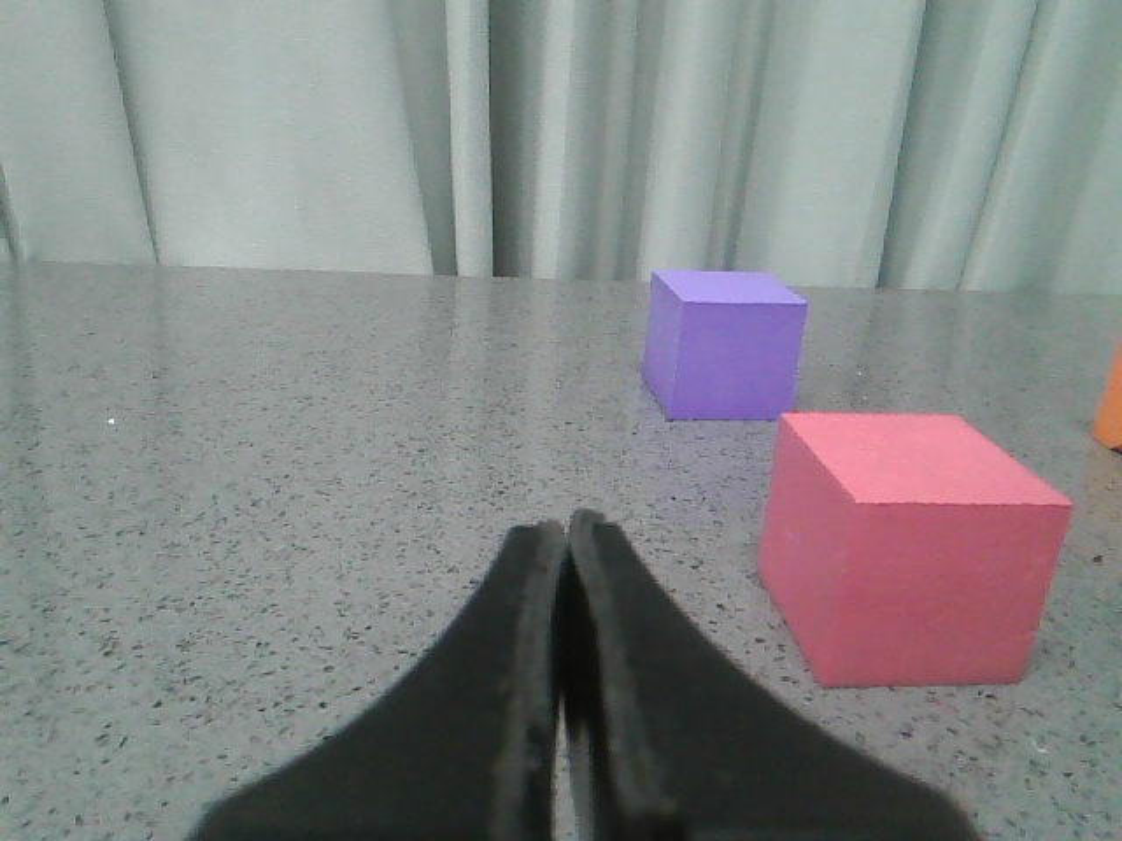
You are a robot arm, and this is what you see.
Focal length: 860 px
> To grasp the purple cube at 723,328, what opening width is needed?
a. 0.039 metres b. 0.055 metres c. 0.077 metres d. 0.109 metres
c
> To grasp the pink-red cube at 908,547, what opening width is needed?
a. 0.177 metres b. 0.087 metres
b
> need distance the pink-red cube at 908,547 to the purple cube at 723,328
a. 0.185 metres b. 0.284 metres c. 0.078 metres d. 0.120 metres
a
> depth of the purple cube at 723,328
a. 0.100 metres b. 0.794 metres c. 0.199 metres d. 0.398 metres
d
